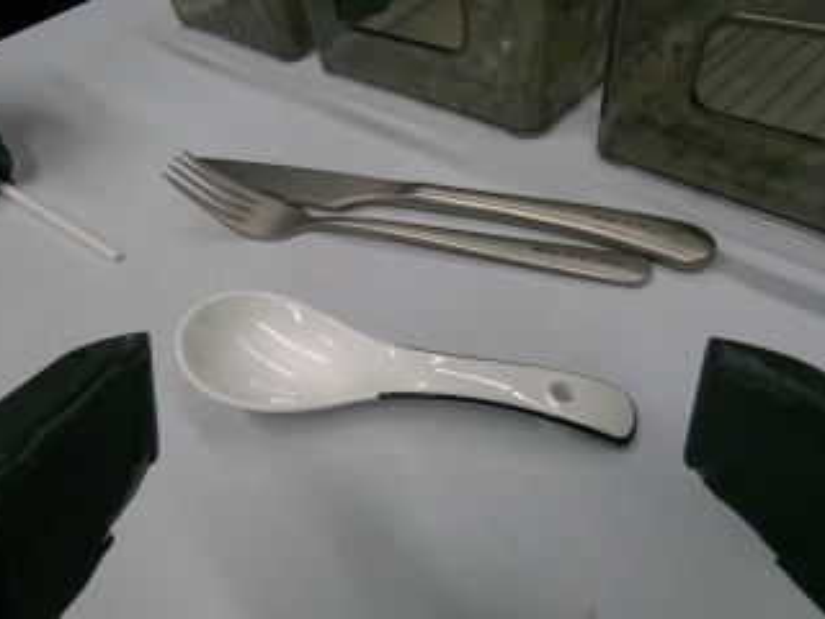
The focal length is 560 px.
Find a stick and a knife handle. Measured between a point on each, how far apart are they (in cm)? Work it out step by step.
Stick: pixel (9, 189), depth ≈ 30.3 cm
Knife handle: pixel (666, 238), depth ≈ 18.5 cm
Gap in the image plane ≈ 29.6 cm
Depth gap = 30.3 − 18.5 = 11.8 cm
Distance = √(gap in the image plane² + depth gap²) = √(29.6² + 11.8²) = 31.9 cm
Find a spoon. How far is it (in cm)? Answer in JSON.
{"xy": [269, 354], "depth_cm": 18.0}
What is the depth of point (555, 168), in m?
0.224
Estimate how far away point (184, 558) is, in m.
0.152
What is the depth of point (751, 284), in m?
0.171
